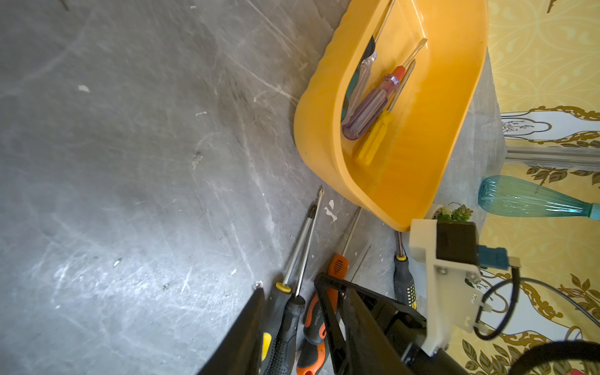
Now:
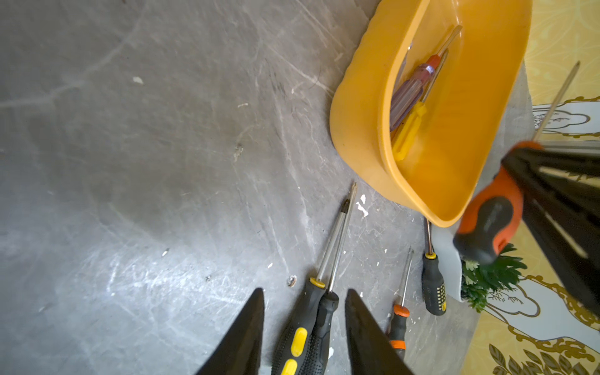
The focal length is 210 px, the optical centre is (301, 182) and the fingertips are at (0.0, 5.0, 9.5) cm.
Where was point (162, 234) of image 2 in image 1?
[114, 243]
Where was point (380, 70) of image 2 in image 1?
[332, 83]
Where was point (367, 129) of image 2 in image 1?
[322, 139]
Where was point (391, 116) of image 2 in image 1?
[355, 124]
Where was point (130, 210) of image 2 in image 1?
[77, 221]
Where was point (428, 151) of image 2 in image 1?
[394, 157]
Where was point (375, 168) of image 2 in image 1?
[336, 176]
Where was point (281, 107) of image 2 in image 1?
[242, 116]
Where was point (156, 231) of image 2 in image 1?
[106, 241]
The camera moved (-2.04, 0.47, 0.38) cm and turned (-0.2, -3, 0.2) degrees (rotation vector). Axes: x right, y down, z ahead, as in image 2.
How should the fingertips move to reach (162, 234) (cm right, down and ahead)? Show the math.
Same point in image 1: (114, 243)
Lens distortion: small
With the camera's turn undone = (114, 243) rotated by (0.2, 3, -0.2) degrees = (133, 240)
Parallax in x = 133 - 162 = -29 px
Pixels from centre = 133 - 301 = -168 px
Depth = (focal length * move right - pixels from centre * move ahead) / parallax = (210 * (-2.04) - (-168) * 0.38) / (-29) = (-428.4 - (-63.84)) / (-29) = -364.56 / (-29) = 12.6 cm
Right of the camera ~ -8.4 cm
Down from the camera ~ 2.9 cm
Offset = (right, down, depth) - fingertips = (-8.4, 2.9, 12.6) - (0.0, 5.0, 9.5) = (-8.4, -2.1, 3.1) cm
Between the fingers? no
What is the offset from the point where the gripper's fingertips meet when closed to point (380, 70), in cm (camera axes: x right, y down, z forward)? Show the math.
Same point in image 1: (332, 83)
Lens distortion: small
With the camera's turn undone = (332, 83) rotated by (0.2, 3, -0.2) degrees = (343, 81)
Parallax in x = 343 - 380 = -37 px
Pixels from centre = 343 - 301 = 42 px
Depth = (focal length * move right - pixels from centre * move ahead) / parallax = (210 * (-2.04) - 42 * 0.38) / (-37) = (-428.4 - 15.96) / (-37) = -444.36 / (-37) = 12.0 cm
Right of the camera ~ 4.5 cm
Down from the camera ~ -6.0 cm
Offset = (right, down, depth) - fingertips = (4.5, -6.0, 12.0) - (0.0, 5.0, 9.5) = (4.5, -11.0, 2.5) cm
Between the fingers? no
